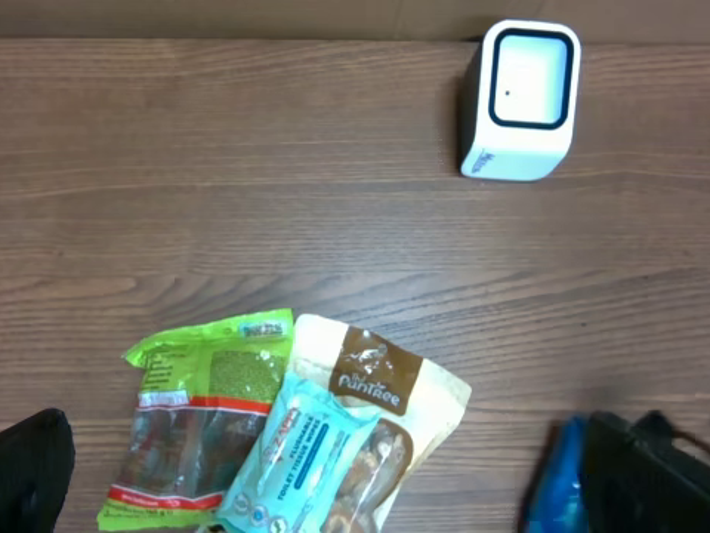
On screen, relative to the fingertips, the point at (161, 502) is lower.
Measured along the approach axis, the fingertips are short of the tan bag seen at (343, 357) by 27 cm.
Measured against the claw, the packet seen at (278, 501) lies left.
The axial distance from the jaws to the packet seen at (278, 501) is 16 cm.
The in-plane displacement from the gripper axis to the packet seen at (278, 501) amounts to 3 cm left and 22 cm down.
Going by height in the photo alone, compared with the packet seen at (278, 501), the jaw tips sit higher.
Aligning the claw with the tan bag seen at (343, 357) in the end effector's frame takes 2 cm right and 18 cm down.
